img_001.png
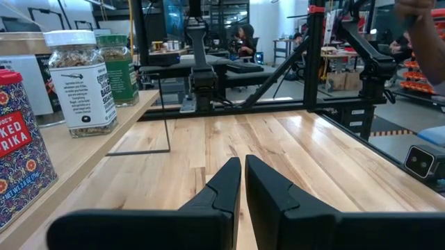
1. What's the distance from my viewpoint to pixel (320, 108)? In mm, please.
Looks like 862 mm.
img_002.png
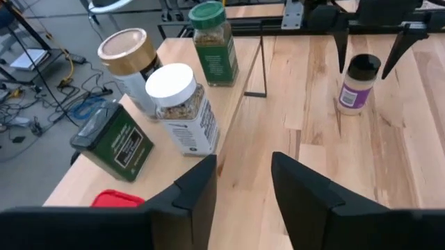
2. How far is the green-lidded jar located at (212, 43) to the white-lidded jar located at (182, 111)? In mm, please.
My estimate is 118 mm.
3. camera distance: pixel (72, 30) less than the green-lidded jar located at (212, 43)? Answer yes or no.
No
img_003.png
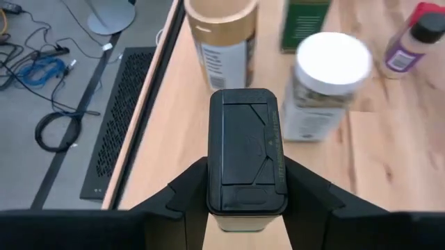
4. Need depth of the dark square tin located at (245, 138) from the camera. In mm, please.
Approximately 94 mm.
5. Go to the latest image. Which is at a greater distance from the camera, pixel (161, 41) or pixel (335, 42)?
That would be pixel (161, 41).
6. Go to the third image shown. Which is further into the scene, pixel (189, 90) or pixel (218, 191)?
Pixel (189, 90) is farther.
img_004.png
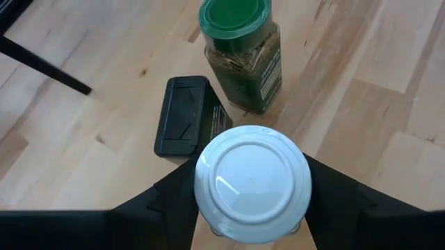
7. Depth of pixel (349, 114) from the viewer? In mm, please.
It's roughly 200 mm from the lens.
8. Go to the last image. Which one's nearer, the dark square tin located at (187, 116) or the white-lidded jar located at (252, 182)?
That would be the white-lidded jar.
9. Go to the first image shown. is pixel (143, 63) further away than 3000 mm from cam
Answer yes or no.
No
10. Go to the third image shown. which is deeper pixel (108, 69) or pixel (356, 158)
Pixel (108, 69) is farther.
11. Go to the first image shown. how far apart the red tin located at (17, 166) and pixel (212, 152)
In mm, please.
432 mm
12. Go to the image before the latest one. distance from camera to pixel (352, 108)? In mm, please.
The depth is 407 mm.
